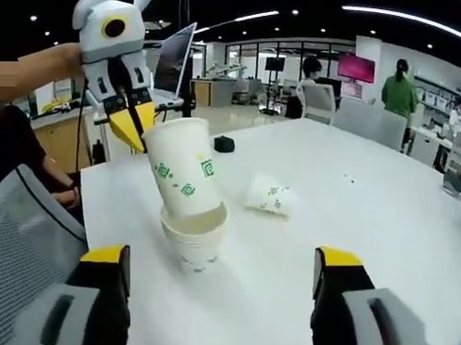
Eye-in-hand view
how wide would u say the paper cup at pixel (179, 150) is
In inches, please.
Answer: 2.1 in
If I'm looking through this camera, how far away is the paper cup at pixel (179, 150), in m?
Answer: 0.162 m
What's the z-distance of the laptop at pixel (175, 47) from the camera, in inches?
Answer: 23.0 in
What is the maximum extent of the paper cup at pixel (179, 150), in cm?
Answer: 8.5 cm
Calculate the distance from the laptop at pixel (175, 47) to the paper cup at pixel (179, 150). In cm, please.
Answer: 56.7 cm
